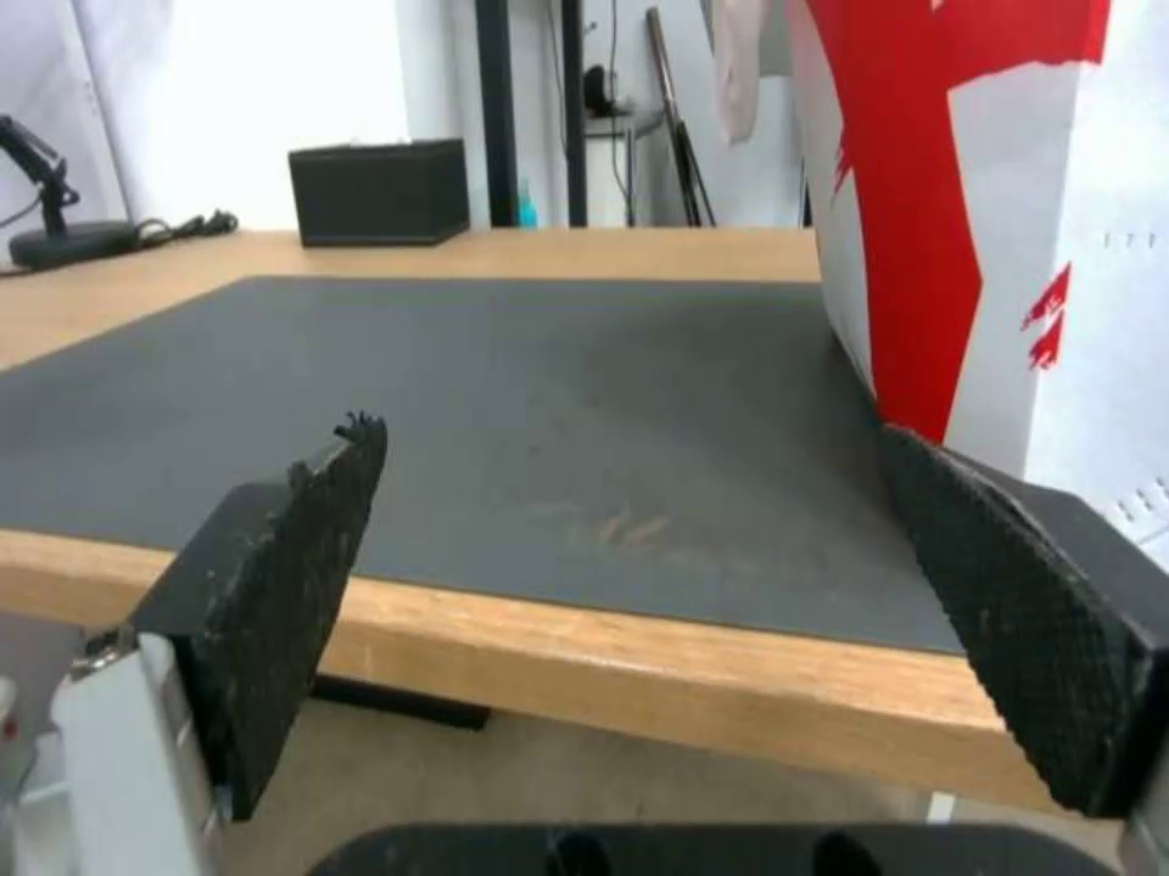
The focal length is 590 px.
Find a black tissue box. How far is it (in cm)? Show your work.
Location: (363, 196)
Edge pixels: (296, 200), (466, 190)
Size in pixels = sqrt((466 - 296)^2 + (200 - 190)^2) = 170 px
Real size ≈ 22.6 cm
Distance from the camera = focal length * real size / size in pixels = 590 * 22.6 / 170 = 78.4 cm
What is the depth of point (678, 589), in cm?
23.6
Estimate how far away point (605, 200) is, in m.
1.866
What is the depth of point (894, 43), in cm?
21.3
